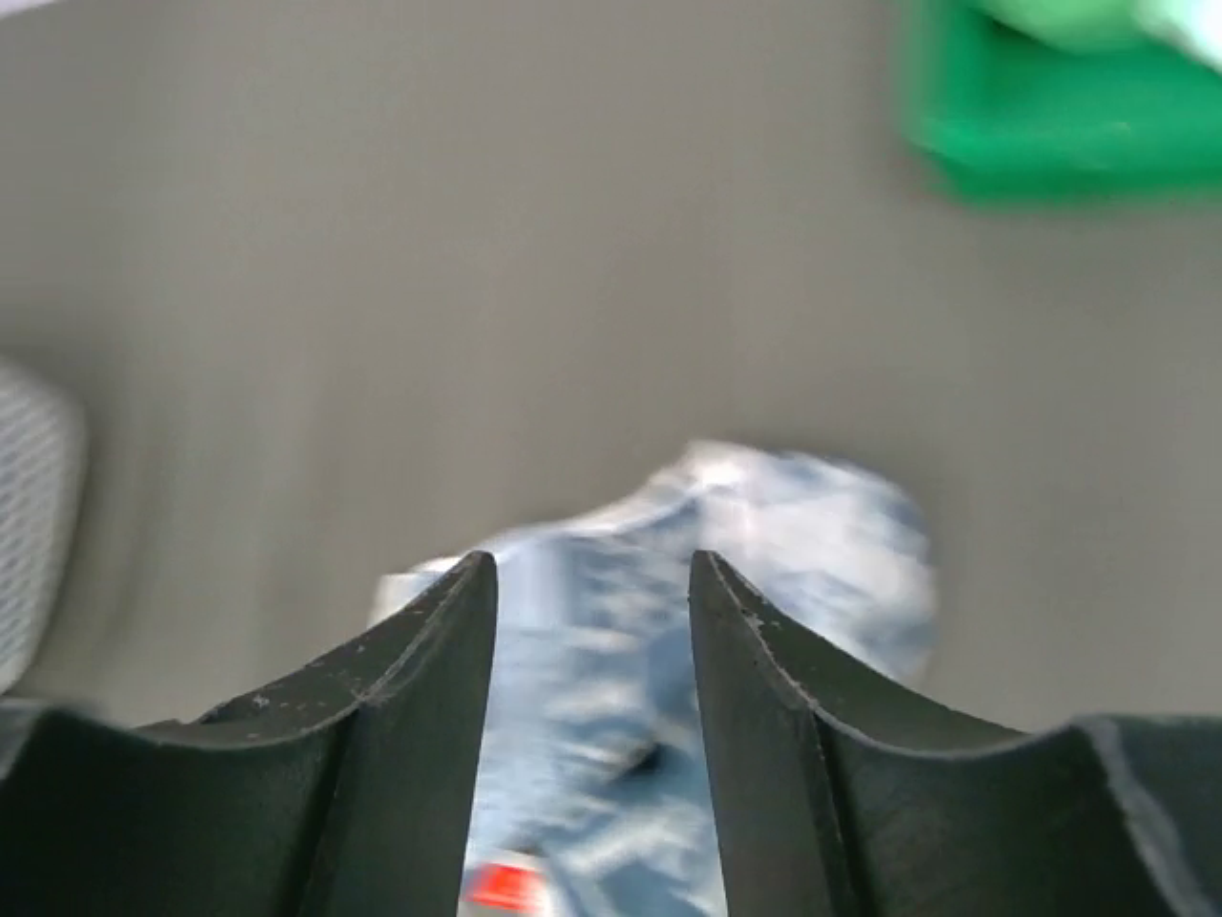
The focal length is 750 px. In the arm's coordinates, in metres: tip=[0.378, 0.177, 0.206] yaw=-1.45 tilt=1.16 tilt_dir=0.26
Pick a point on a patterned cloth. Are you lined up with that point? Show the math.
Patterned cloth: pixel (592, 696)
Spot straight below the gripper: (729, 621)
Gap right in the image: about -0.049 m
Gap up in the image: about -0.030 m
Image right, in the arm's axes = (cos(yaw), sin(yaw)) = (cos(-1.45), sin(-1.45)) = (0.121, -0.993)
Image up, in the arm's axes = (-sin(yaw), cos(yaw)) = (0.993, 0.121)
Move = gap right * image right + gap up * image up = -0.049 * (0.121, -0.993) + (-0.030) * (0.993, 0.121) = (-0.036, 0.045) m
Target = tip + move = (0.378, 0.177) + (-0.036, 0.045) = (0.342, 0.222) m
Distance to move = sqrt((-0.036)^2 + 0.045^2) = 0.058 m
Lined up (within 0.02 m)? 0.058 >= 0.02, so no
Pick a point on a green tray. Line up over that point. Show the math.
Green tray: pixel (1079, 144)
Spot straight below the gripper: (729, 621)
Gap right in the image: about 0.141 m
Gap up in the image: about 0.161 m
Image right, in the arm's axes = (cos(yaw), sin(yaw)) = (cos(-1.45), sin(-1.45)) = (0.121, -0.993)
Image up, in the arm's axes = (-sin(yaw), cos(yaw)) = (0.993, 0.121)
Move = gap right * image right + gap up * image up = 0.141 * (0.121, -0.993) + 0.161 * (0.993, 0.121) = (0.177, -0.121) m
Target = tip + move = (0.378, 0.177) + (0.177, -0.121) = (0.555, 0.056) m
Distance to move = sqrt(0.177^2 + (-0.121)^2) = 0.214 m
Lined up already (within 0.02 m)? 0.214 >= 0.02, so no
